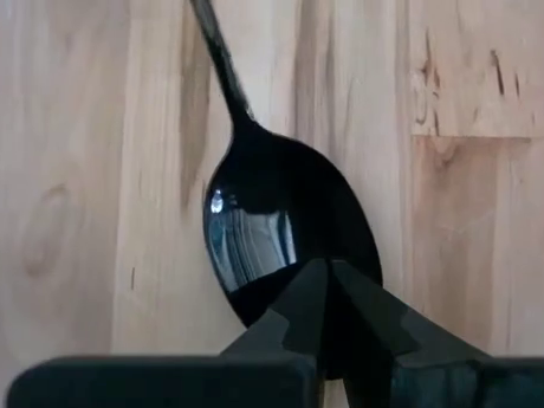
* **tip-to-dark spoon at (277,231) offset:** left by 1.6 centimetres; up by 1.2 centimetres; forward by 0.5 centimetres
